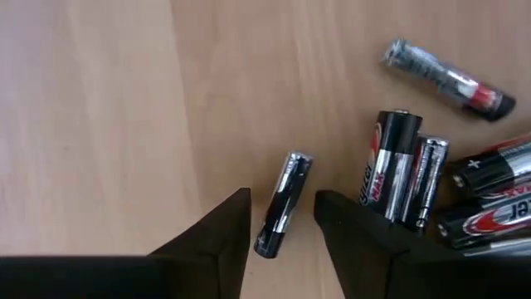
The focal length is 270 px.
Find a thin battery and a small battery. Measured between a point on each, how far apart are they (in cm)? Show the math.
Thin battery: at (487, 173), depth ≈ 7.4 cm
Small battery: at (297, 164), depth ≈ 8.5 cm
Offset in the image plane ≈ 5.2 cm
Depth offset = 8.5 − 7.4 = 1.1 cm
Distance = √(offset in the image plane² + depth offset²) = √(5.2² + 1.1²) = 5.3 cm
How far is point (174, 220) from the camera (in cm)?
10.2
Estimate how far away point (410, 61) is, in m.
0.073
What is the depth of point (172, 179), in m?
0.100
